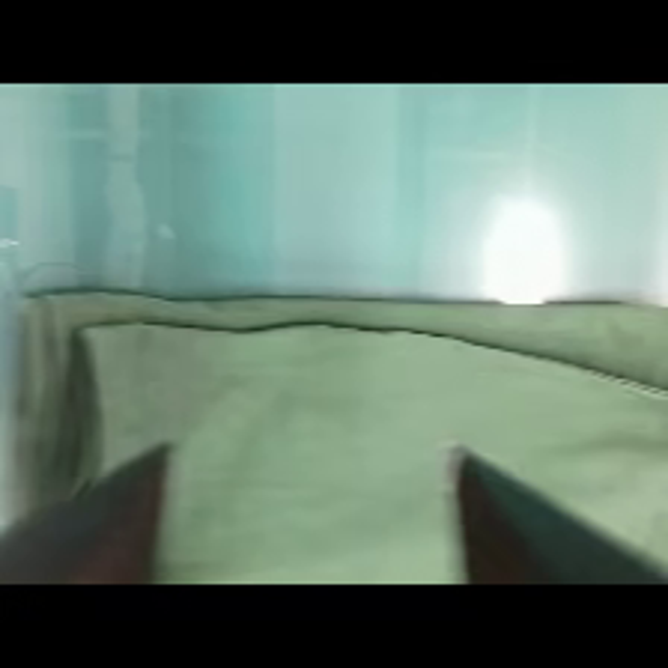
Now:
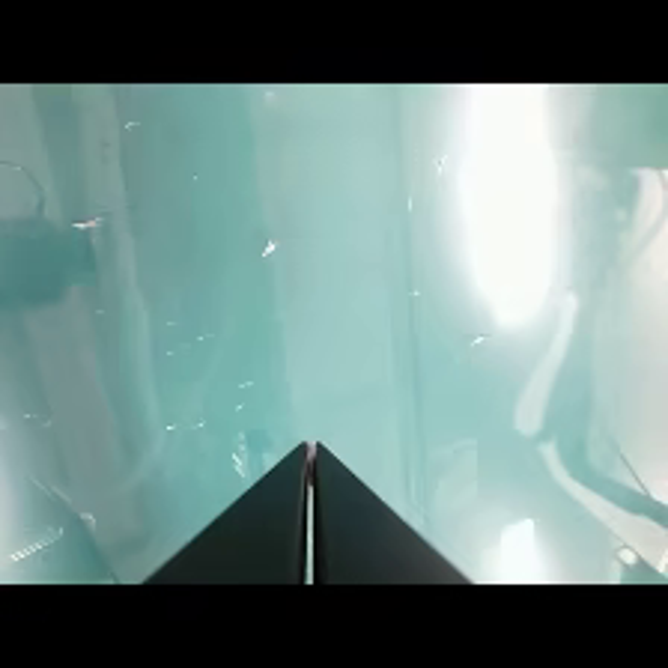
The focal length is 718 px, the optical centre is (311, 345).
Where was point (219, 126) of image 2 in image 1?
[92, 242]
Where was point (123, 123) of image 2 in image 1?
out of view
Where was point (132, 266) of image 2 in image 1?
out of view
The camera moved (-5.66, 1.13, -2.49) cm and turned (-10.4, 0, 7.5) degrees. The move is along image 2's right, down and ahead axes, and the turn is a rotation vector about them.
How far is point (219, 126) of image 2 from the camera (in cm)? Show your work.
In image 1: (92, 242)
Lens distortion: small
With the camera's turn undone = (92, 242) rotated by (10.4, 0, -7.5) degrees = (62, 136)
Shift in x = 62 - 219 = -157 px
Pixels from centre = 62 - 311 = -249 px
Depth = (focal length × move right - pixels from centre × move ahead) / shift = (718 × (-5.66) - (-249) × (-2.49)) / (-157) = (-4063.88 - 620.01) / (-157) = -4683.89 / (-157) = 29.8 cm
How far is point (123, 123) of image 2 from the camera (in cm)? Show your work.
In image 1: out of view, so can't triangulate
Depth by eye ≈ 28.4 cm
